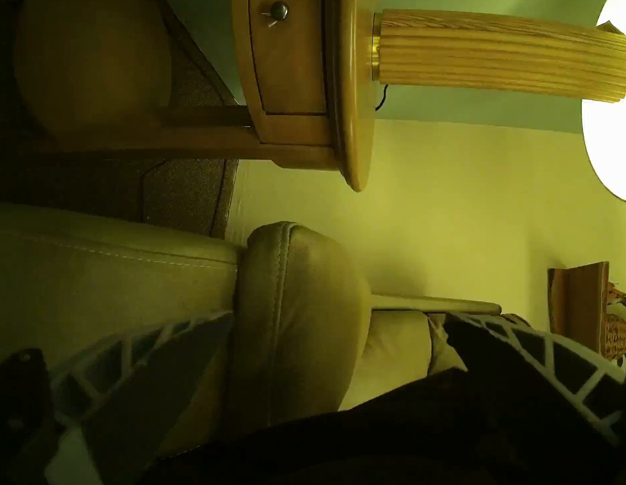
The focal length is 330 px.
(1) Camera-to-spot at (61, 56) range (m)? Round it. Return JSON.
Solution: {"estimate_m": 0.47}
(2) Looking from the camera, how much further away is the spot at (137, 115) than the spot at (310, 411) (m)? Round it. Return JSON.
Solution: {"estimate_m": 0.45}
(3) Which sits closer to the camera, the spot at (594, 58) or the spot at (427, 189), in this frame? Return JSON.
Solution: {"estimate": "spot at (594, 58)"}
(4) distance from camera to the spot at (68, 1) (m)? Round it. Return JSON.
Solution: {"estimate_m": 0.45}
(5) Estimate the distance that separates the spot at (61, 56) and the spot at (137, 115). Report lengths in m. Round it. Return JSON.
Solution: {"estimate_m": 0.22}
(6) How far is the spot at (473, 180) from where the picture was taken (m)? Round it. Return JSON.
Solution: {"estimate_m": 1.26}
